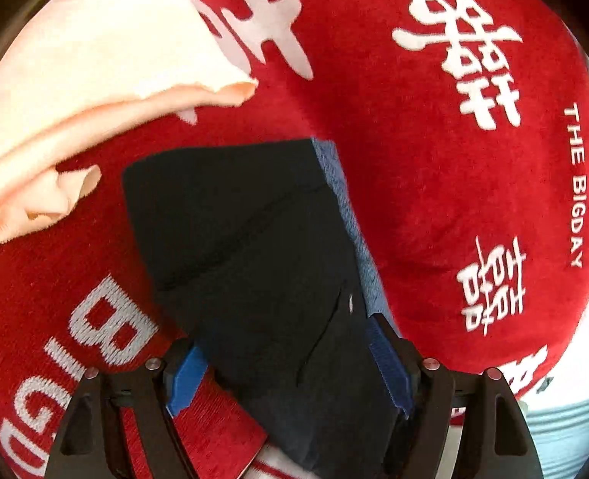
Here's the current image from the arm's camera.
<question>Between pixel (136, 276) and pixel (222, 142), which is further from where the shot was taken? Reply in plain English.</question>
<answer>pixel (222, 142)</answer>
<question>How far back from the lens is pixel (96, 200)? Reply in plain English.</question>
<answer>I'd estimate 3 inches.</answer>
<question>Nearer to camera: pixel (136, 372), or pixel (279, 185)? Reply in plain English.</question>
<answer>The closer one is pixel (136, 372).</answer>
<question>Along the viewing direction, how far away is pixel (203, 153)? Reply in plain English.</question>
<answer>Around 4 inches.</answer>
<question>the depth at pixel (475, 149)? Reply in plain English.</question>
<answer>Looks like 8 inches.</answer>
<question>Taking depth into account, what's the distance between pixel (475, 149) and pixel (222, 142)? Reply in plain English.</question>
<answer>Straight line: 11 inches.</answer>
